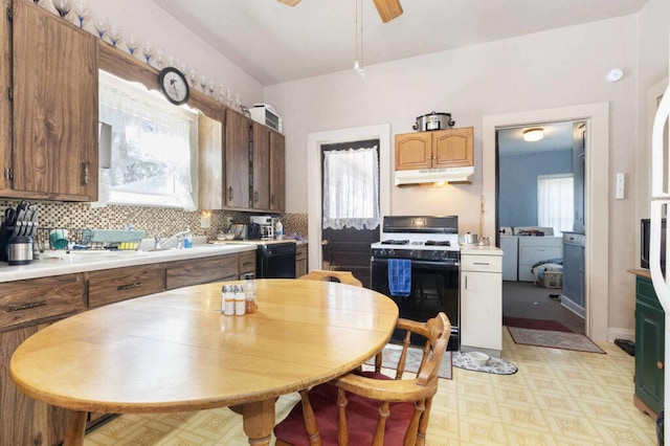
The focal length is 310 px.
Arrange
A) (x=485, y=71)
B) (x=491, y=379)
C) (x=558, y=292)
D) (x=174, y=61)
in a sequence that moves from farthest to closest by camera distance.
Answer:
(x=558, y=292) → (x=485, y=71) → (x=174, y=61) → (x=491, y=379)

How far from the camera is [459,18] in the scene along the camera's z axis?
2877 mm

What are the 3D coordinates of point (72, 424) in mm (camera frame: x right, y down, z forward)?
(-790, 607, 934)

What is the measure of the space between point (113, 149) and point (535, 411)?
3.44 m

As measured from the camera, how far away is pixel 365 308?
1.27 meters

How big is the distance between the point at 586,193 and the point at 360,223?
232 centimetres

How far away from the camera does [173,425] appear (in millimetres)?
1742

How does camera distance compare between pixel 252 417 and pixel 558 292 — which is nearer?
pixel 252 417

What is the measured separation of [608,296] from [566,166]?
176 inches

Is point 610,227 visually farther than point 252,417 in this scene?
Yes

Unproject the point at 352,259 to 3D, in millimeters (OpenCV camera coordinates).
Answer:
(215, 450, 3863)

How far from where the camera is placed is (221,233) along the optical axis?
3406 millimetres

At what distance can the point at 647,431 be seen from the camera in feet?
5.44

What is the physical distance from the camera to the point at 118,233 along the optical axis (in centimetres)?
230

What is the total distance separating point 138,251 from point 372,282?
1957 mm

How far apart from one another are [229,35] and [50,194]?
2277mm

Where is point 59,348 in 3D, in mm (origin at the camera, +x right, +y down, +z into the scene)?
(-753, 342, 846)

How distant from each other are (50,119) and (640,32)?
183 inches

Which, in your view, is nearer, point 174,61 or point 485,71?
point 174,61

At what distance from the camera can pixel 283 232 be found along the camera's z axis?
410 centimetres

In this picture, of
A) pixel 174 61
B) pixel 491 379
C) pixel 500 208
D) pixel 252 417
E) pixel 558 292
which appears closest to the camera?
pixel 252 417

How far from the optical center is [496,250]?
2.68 metres

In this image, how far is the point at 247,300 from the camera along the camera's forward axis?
120cm
